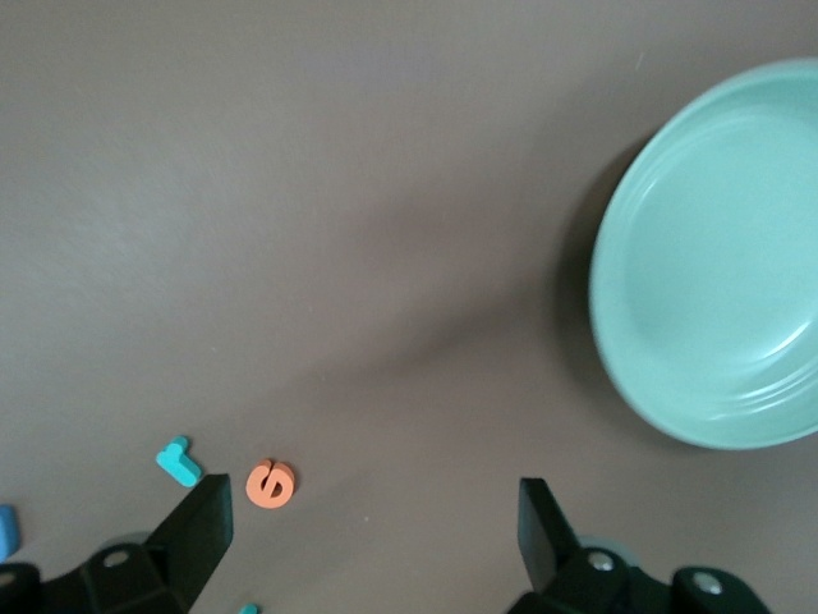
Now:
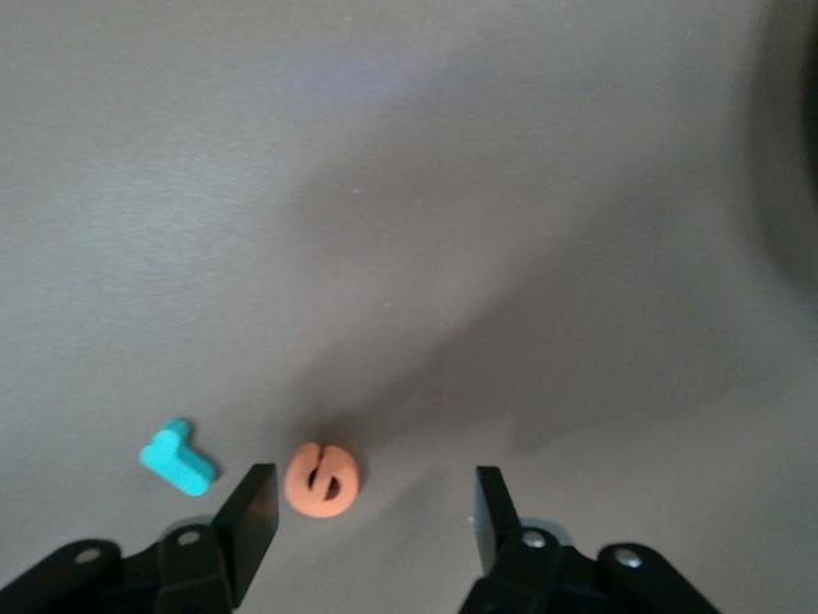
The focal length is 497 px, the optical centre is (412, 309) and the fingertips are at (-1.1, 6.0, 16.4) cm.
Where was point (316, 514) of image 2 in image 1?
[265, 506]
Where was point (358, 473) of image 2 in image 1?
[294, 481]
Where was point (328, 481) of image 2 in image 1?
[274, 484]
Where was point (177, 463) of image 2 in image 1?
[178, 465]
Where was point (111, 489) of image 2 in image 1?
[133, 477]
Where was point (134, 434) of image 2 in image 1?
[153, 442]
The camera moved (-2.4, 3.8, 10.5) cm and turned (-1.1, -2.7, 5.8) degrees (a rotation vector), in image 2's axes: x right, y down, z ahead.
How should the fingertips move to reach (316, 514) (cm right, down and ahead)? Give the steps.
Match in image 1: (265, 506)
Lens distortion: small, but the shift is too small to rely on once the turn is undone
Depth ≈ 17.7 cm
Right of the camera = (x - centre x) · depth / focal length = (316 - 412) · 17.7 / 497 = -3.4 cm
Down from the camera = (y - centre y) · depth / focal length = (514 - 309) · 17.7 / 497 = 7.3 cm
Offset = (right, down, depth) - fingertips = (-3.4, 7.3, 17.7) - (-1.1, 6.0, 16.4) = (-2.3, 1.3, 1.3) cm
Between the fingers? maybe
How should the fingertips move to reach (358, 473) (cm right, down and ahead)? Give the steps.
Match in image 1: (294, 481)
Lens distortion: small
Corrected for the turn = (294, 481) rotated by (1.1, 2.7, -5.8) degrees = (336, 479)
Parallax in x = 336 - 358 = -22 px
Pixels from centre = 336 - 412 = -76 px
Depth = (focal length · move right - pixels from centre · move ahead) / parallax = (497 · (-2.4) - (-76) · 10.5) / (-22) = (-1192.8 - (-798)) / (-22) = -394.8 / (-22) = 17.9 cm
Right of the camera = (x - centre x) · depth / focal length = (358 - 412) · 17.9 / 497 = -1.9 cm
Down from the camera = (y - centre y) · depth / focal length = (473 - 309) · 17.9 / 497 = 5.9 cm
Offset = (right, down, depth) - fingertips = (-1.9, 5.9, 17.9) - (-1.1, 6.0, 16.4) = (-0.8, -0.1, 1.5) cm
Between the fingers? maybe
